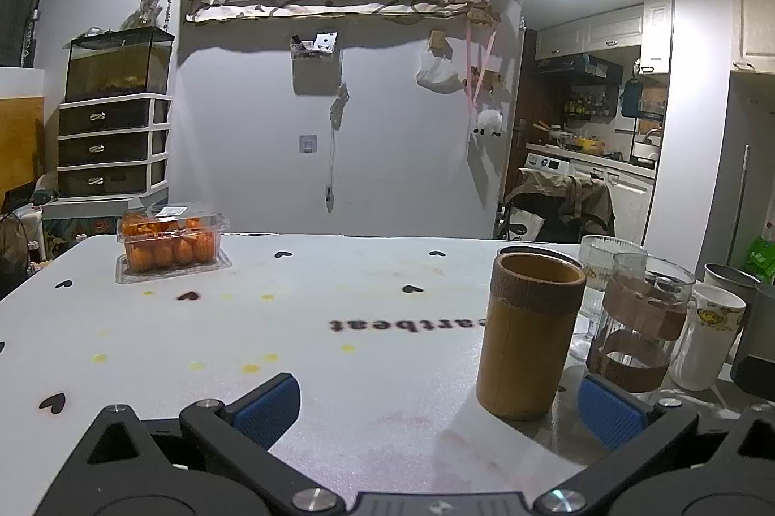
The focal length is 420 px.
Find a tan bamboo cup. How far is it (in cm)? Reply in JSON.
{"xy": [527, 335], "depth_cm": 29.7}
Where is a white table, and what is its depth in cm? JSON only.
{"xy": [213, 329], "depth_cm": 39.1}
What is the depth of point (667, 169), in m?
1.90
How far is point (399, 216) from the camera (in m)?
1.38
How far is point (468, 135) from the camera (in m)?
1.34
